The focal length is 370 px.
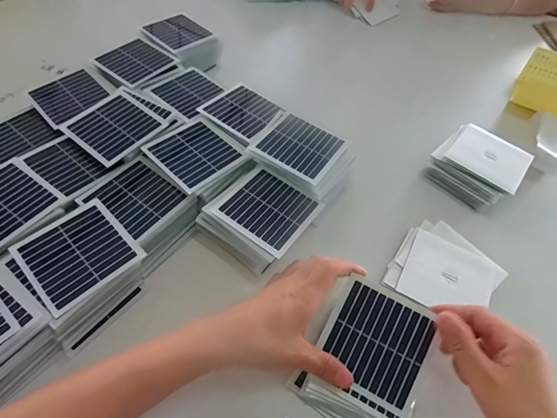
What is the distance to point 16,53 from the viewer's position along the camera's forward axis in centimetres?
57.8

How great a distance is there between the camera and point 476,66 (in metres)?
0.700

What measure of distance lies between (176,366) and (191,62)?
45.0 centimetres

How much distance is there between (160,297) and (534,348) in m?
0.324

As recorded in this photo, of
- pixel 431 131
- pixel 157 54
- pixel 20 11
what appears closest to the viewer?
pixel 157 54

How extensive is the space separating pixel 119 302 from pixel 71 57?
1.842ft

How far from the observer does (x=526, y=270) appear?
529mm

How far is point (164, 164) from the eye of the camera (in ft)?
1.465

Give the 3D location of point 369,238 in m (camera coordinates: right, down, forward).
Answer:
(0.109, 0.035, 0.443)

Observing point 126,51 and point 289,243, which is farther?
point 126,51

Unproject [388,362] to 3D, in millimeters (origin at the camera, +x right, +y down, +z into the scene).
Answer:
(94, 132, 319)

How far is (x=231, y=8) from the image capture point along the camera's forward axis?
0.743 m

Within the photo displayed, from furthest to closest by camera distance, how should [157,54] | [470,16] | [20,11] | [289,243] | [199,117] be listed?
[470,16]
[20,11]
[157,54]
[199,117]
[289,243]

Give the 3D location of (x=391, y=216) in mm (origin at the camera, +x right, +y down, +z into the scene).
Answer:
(142, 9, 467)

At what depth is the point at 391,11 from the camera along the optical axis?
2.526ft

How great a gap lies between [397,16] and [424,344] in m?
0.693

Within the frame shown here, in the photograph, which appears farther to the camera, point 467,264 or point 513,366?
point 467,264

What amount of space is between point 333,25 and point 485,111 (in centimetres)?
33.6

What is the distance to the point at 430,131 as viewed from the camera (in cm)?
58.7

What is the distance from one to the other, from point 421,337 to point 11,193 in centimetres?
45.0

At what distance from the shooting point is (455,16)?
0.806 meters

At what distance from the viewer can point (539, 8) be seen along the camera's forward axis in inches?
32.83

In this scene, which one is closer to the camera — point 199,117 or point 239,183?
point 239,183
